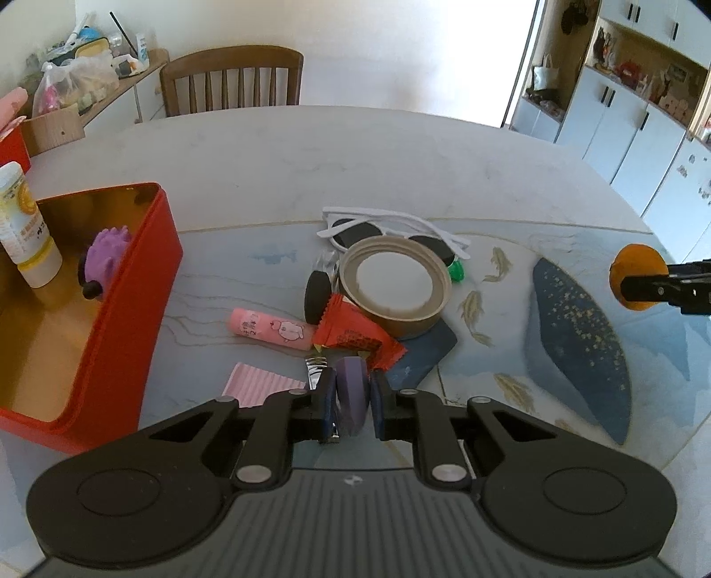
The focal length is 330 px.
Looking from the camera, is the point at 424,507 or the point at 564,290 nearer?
the point at 424,507

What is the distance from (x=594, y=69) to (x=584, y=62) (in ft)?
0.36

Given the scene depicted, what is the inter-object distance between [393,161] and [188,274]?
26.2 centimetres

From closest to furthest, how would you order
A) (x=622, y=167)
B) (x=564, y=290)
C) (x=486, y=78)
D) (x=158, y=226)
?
(x=158, y=226)
(x=564, y=290)
(x=486, y=78)
(x=622, y=167)

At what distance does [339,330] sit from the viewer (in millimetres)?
188

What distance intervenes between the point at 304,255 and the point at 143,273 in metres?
0.12

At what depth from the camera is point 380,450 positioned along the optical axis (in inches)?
6.61

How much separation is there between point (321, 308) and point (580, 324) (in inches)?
8.77

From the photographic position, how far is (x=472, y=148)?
0.43 metres

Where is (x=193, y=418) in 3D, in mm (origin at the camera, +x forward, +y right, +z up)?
(82, -45, -34)

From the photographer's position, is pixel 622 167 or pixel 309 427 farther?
pixel 622 167

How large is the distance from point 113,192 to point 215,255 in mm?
101

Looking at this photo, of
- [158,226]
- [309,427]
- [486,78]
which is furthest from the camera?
[486,78]

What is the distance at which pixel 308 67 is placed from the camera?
2.991 ft

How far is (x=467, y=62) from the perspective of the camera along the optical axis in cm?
95.6

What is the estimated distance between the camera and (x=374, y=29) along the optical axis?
2.732 feet

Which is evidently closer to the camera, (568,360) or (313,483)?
(313,483)

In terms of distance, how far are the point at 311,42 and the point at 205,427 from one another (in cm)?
115.0

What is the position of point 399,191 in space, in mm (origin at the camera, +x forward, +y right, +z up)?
(328, 48, 108)

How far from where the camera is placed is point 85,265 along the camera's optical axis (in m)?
0.17

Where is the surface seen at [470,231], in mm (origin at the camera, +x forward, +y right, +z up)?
(299, 113, 62)

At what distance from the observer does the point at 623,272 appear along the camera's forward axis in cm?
18.7

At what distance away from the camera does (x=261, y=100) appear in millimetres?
908
